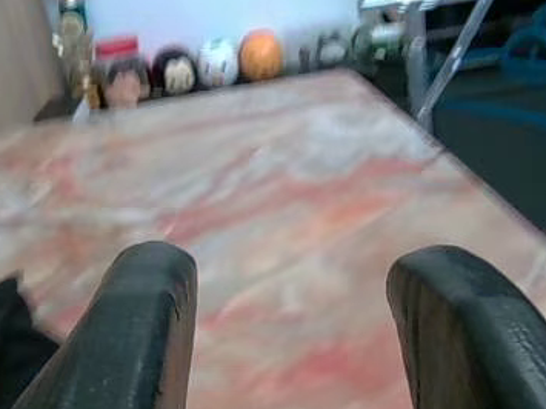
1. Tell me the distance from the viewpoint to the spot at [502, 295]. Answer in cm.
7.9 centimetres.
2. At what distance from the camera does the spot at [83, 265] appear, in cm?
48.3 centimetres.
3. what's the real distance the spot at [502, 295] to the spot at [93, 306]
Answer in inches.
2.0 inches.
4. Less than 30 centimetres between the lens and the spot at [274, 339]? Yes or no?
No.
